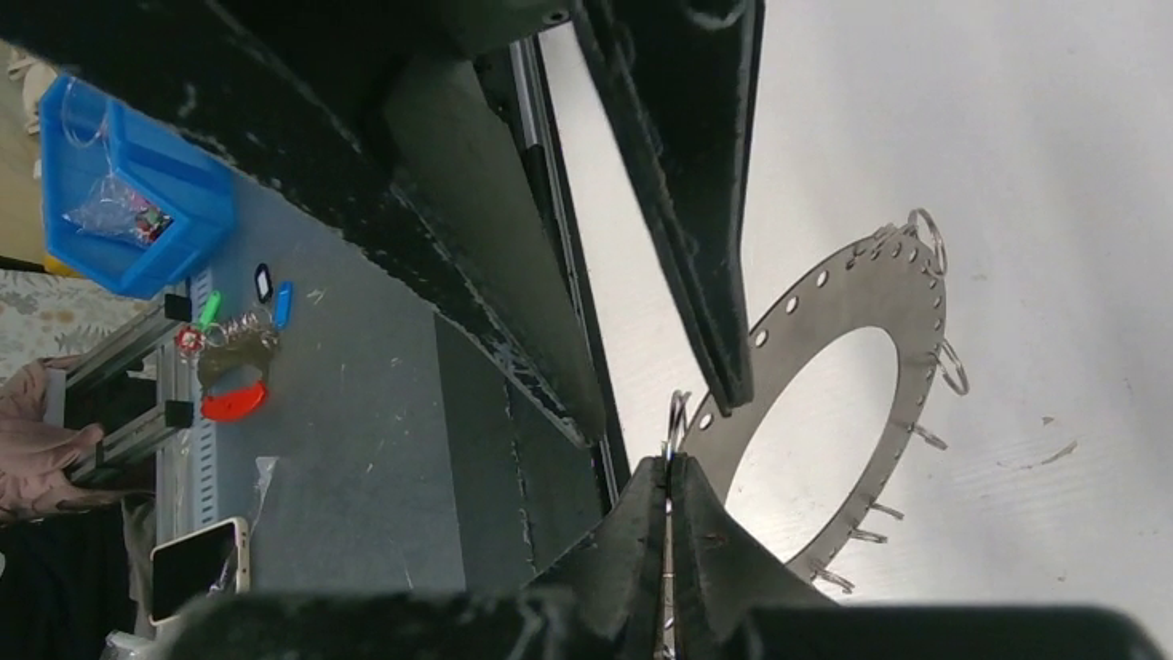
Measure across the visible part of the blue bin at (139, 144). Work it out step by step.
True size ≈ 21.8 cm
Edge pixels: (42, 153), (212, 252)
Size in pixels = sqrt((212 - 42)^2 + (252 - 153)^2) = 197 px
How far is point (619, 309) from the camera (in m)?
0.463
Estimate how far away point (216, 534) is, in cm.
65.9
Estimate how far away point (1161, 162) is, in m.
0.316
